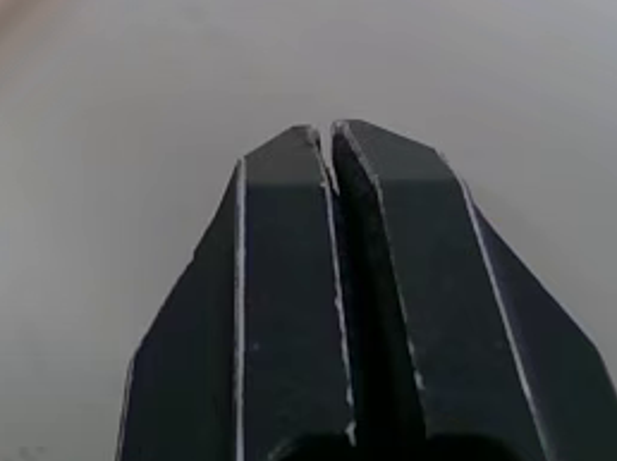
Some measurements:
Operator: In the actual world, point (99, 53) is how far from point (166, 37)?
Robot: Close to 0.9 cm.
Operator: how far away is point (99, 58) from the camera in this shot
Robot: 11.8 cm or so.
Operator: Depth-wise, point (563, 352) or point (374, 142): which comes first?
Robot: Closer: point (563, 352)
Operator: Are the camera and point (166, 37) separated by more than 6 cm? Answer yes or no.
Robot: yes
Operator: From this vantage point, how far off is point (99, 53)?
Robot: About 11.8 cm from the camera.
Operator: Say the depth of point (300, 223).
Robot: 7.5 cm, roughly.
